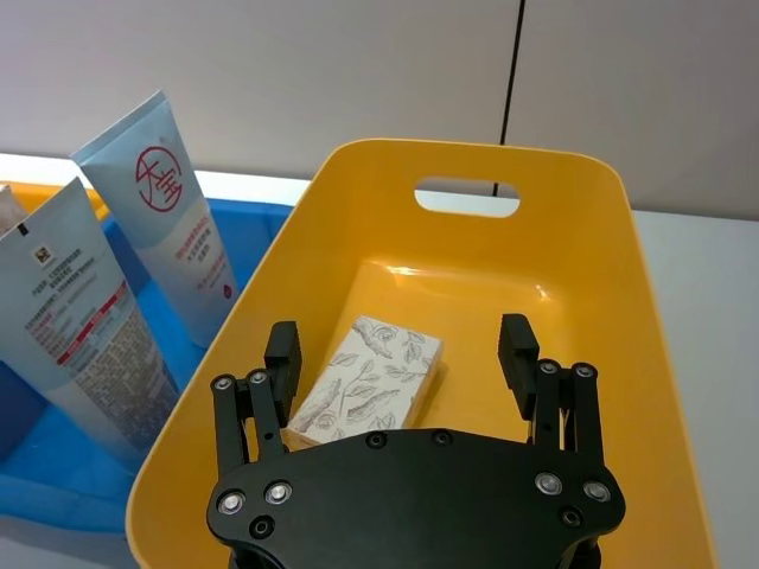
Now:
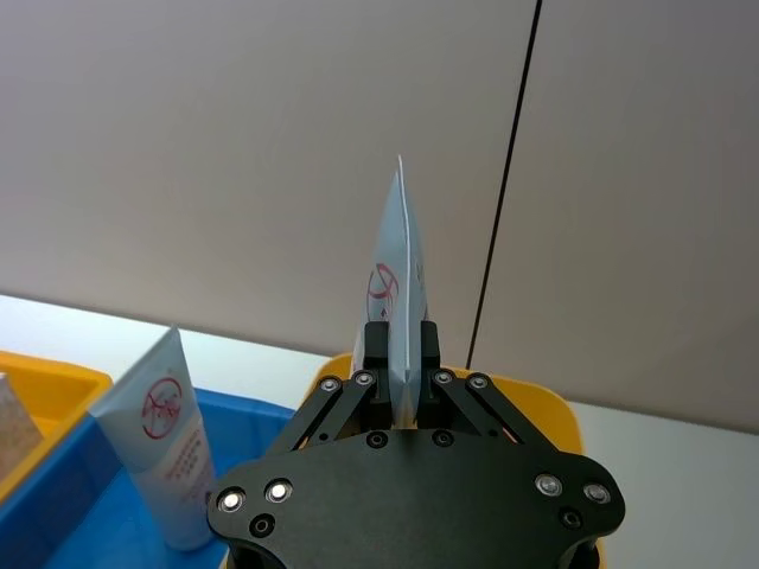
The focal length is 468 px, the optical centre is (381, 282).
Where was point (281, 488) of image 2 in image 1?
on the gripper
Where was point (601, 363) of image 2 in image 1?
[641, 160]
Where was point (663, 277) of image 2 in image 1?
[722, 36]
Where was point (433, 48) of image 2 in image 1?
out of view
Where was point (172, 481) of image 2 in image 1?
[184, 264]
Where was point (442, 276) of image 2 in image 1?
[461, 70]
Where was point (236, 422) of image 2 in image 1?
[250, 228]
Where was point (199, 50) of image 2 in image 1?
out of view
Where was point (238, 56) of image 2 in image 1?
out of view
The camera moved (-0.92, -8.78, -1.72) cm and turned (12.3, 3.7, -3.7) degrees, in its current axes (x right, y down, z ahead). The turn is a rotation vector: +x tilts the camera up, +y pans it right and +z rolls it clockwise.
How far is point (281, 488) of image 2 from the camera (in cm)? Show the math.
Match in image 1: it moves with the camera, so can't triangulate
Depth ≈ 11.1 cm
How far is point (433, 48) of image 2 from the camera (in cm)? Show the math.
Match in image 1: out of view, so can't triangulate
Depth ≈ 35.8 cm
